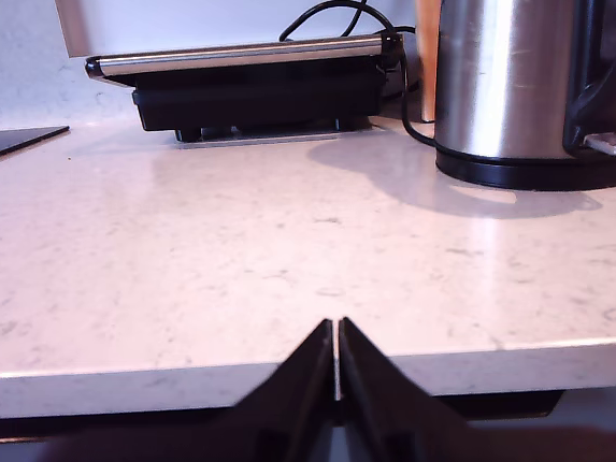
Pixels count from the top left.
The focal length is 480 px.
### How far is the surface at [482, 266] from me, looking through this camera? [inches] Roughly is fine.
about 8 inches

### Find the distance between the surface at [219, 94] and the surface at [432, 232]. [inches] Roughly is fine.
about 12 inches

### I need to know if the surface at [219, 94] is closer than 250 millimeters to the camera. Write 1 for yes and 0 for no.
0

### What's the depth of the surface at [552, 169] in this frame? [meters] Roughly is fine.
about 0.27 meters

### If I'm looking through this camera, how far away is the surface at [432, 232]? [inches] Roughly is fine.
about 10 inches

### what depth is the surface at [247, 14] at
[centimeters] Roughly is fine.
about 64 centimeters

